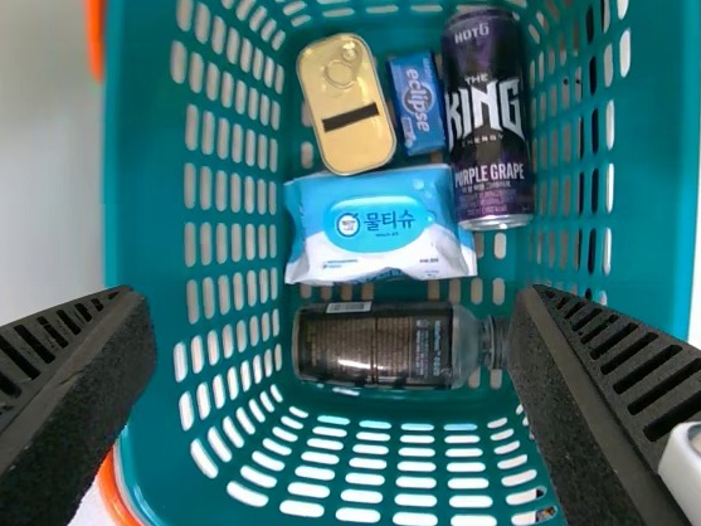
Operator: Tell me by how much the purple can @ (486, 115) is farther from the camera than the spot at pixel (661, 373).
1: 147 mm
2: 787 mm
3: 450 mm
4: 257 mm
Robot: 4
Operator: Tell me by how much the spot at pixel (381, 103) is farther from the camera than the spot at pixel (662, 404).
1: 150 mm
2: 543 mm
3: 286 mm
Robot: 3
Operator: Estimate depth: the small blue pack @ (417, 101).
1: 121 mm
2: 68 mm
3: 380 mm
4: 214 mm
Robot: 3
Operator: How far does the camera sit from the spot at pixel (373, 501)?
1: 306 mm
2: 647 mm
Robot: 1
